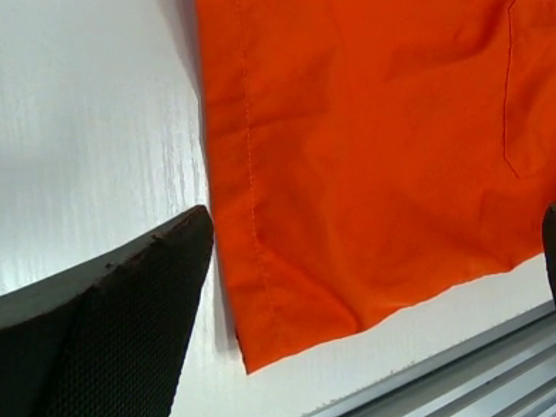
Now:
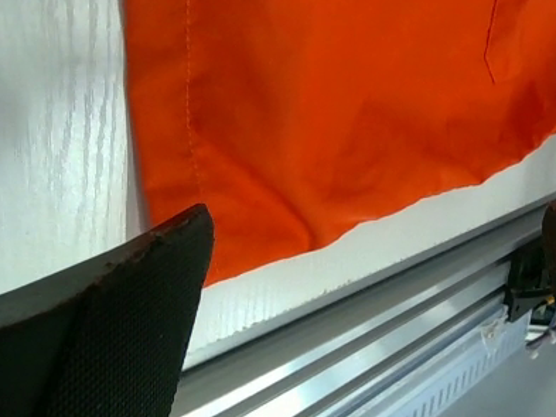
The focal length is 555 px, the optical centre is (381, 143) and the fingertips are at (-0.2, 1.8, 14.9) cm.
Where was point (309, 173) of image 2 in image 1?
[351, 270]
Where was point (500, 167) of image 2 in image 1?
[530, 254]
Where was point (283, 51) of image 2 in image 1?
[319, 180]
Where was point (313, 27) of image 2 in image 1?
[342, 158]
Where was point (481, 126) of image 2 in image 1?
[512, 217]
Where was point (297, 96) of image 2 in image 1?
[334, 211]
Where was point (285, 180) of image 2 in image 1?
[331, 276]
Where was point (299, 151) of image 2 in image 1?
[339, 253]
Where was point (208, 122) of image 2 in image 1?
[269, 235]
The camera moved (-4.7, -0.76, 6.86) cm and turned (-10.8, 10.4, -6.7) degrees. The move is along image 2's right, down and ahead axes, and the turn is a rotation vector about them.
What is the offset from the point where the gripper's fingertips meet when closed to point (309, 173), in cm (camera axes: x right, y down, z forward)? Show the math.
In image 1: (351, 270)
Lens distortion: small
Without the rotation = (351, 270) rotated by (10.8, -10.4, 6.7) degrees = (241, 155)
Disparity in x = 241 - 309 = -68 px
Pixels from centre = 241 - 381 = -140 px
Depth = (focal length * move right - pixels from centre * move ahead) / disparity = (555 * (-4.7) - (-140) * 6.86) / (-68) = (-2608.5 - (-960.4)) / (-68) = -1648.1 / (-68) = 24.2 cm
Right of the camera = (x - centre x) * depth / focal length = (309 - 381) * 24.2 / 555 = -3.1 cm
Down from the camera = (y - centre y) * depth / focal length = (173 - 143) * 24.2 / 555 = 1.3 cm
Offset = (right, down, depth) - fingertips = (-3.1, 1.3, 24.2) - (-0.2, 1.8, 14.9) = (-2.9, -0.5, 9.3) cm
If I closed now, would that point be between the fingertips? no
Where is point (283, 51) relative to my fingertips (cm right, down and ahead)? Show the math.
In image 1: (319, 180)
Lens distortion: small
Without the rotation = (319, 180) rotated by (10.8, -10.4, 6.7) degrees = (215, 60)
Disparity in x = 215 - 283 = -68 px
Pixels from centre = 215 - 381 = -166 px
Depth = (focal length * move right - pixels from centre * move ahead) / disparity = (555 * (-4.7) - (-166) * 6.86) / (-68) = (-2608.5 - (-1138.76)) / (-68) = -1469.74 / (-68) = 21.6 cm
Right of the camera = (x - centre x) * depth / focal length = (283 - 381) * 21.6 / 555 = -3.8 cm
Down from the camera = (y - centre y) * depth / focal length = (51 - 143) * 21.6 / 555 = -3.6 cm
Offset = (right, down, depth) - fingertips = (-3.8, -3.6, 21.6) - (-0.2, 1.8, 14.9) = (-3.6, -5.4, 6.7) cm
If I closed now, would that point be between the fingertips? no
